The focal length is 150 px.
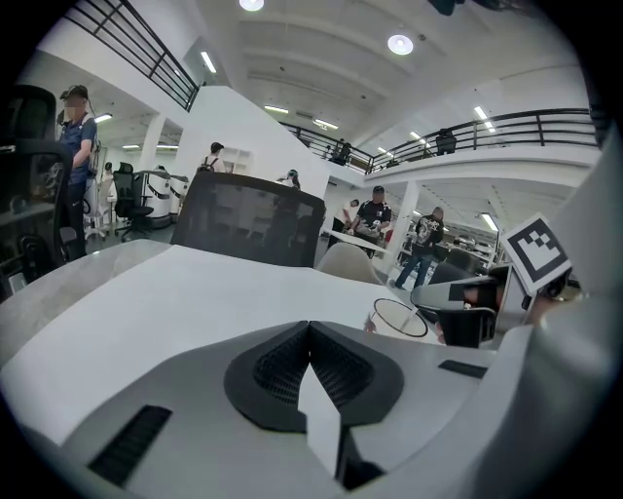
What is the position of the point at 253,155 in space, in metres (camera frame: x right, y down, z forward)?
(-1.203, -2.061, 2.749)

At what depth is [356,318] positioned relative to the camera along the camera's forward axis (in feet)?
0.96

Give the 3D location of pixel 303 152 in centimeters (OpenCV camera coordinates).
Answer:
(-13.5, -220.5, 294.5)

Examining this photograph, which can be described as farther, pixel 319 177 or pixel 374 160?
pixel 374 160

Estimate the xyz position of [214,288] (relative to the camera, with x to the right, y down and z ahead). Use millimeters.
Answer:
(-178, 73, 245)

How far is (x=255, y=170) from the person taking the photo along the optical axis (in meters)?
2.86

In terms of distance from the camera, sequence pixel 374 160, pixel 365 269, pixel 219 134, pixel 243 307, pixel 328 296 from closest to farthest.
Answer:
pixel 243 307, pixel 328 296, pixel 365 269, pixel 219 134, pixel 374 160

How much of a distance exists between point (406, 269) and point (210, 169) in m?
3.61

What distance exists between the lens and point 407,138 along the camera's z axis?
187.66 inches

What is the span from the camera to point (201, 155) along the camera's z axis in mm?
2515

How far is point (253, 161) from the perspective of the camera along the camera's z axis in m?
2.79

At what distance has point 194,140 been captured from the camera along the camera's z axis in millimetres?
2378

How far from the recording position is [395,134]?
15.900 ft

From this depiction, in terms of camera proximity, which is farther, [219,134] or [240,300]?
[219,134]

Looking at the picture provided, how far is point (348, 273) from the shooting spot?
787mm

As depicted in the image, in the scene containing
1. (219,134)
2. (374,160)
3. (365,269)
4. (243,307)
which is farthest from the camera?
(374,160)

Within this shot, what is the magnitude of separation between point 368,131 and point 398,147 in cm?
263.2

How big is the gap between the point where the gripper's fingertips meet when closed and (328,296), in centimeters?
24.3

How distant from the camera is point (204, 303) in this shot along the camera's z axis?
204 millimetres

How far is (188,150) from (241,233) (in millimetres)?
3970

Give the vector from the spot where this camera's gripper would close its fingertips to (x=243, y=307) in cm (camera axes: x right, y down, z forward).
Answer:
(-11.9, 4.4, 12.0)

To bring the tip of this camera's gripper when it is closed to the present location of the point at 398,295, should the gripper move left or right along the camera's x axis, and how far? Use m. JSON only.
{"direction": "right", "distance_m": 0.301}

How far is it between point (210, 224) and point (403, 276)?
2.63m

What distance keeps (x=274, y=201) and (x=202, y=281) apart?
0.31 m

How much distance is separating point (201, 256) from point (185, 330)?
243mm

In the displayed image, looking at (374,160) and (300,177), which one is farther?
(374,160)

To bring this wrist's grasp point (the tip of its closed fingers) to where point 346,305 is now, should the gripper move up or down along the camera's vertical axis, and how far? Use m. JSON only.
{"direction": "down", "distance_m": 0.077}
